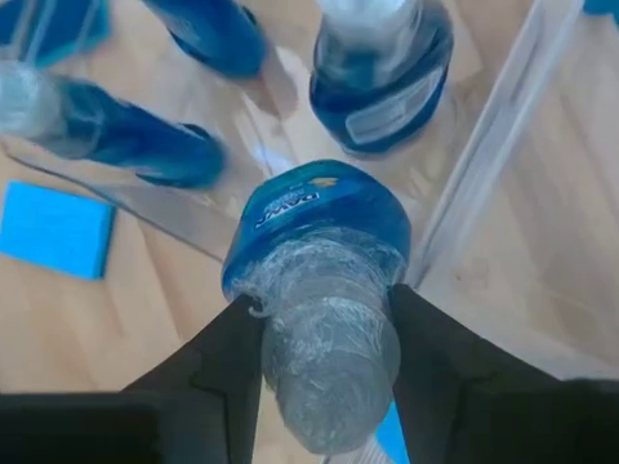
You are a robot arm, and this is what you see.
What depth would a depth sensor at the camera report for the spot at pixel (613, 166)?
a: 53.0 cm
b: 37.0 cm
c: 18.0 cm
d: 25.8 cm
d: 25.8 cm
What depth would a depth sensor at the camera report for the spot at pixel (504, 339)?
a: 26.9 cm
b: 12.6 cm
a: 26.9 cm
What depth would a depth sensor at the camera report for the spot at pixel (503, 159)?
a: 27.0 cm
b: 7.9 cm
c: 4.3 cm
d: 14.6 cm
a: 27.0 cm
What depth would a depth sensor at the camera report for the spot at pixel (511, 342)?
a: 56.3 cm
b: 26.8 cm
c: 248.3 cm
d: 118.3 cm
b: 26.8 cm
What depth would a depth sensor at the camera report for the spot at pixel (369, 279)?
a: 10.2 cm
b: 2.4 cm
c: 5.0 cm
d: 20.7 cm
a: 10.2 cm
What depth would a depth sensor at the camera report for the spot at pixel (342, 378)?
a: 3.8 cm
b: 8.3 cm
c: 1.8 cm
d: 0.8 cm
b: 8.3 cm
If I'm looking through this camera, how far away is the spot at pixel (274, 267)?
a: 10.5 cm
b: 5.9 cm
a: 10.5 cm
